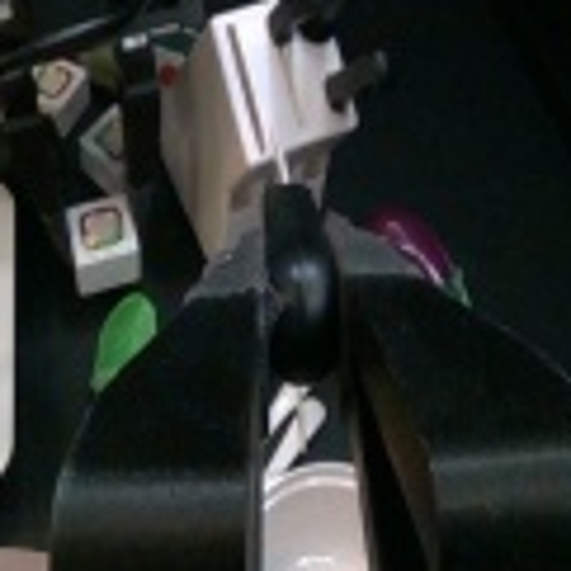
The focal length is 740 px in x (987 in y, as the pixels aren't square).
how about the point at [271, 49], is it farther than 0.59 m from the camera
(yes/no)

no

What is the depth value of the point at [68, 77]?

It's roughly 53.7 cm from the lens.

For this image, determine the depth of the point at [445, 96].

The depth is 63.5 cm.

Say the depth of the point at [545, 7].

Somewhere near 65.3 cm.

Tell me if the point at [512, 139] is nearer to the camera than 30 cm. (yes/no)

no

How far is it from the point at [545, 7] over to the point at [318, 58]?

About 32.0 cm.

